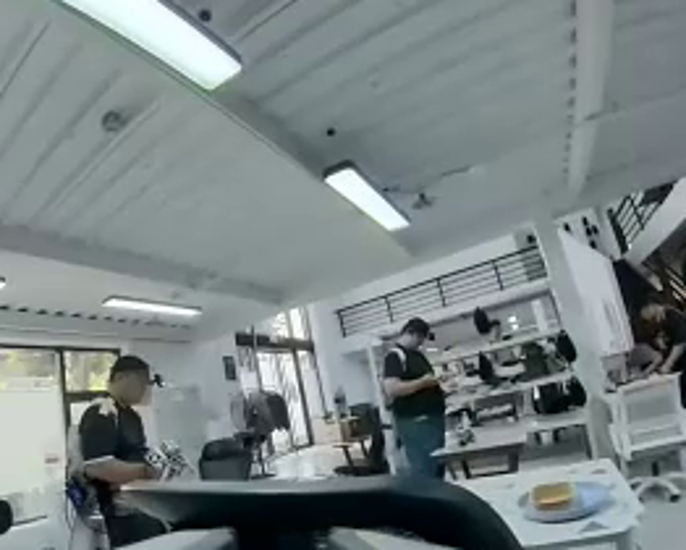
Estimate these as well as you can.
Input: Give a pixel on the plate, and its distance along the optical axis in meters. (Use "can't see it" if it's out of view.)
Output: (585, 498), 0.89 metres
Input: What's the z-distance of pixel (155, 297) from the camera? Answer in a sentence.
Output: Pixel (155, 297) is at a depth of 4.44 metres.
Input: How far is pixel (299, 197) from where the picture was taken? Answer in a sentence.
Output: From where the picture was taken, pixel (299, 197) is about 3.32 metres away.
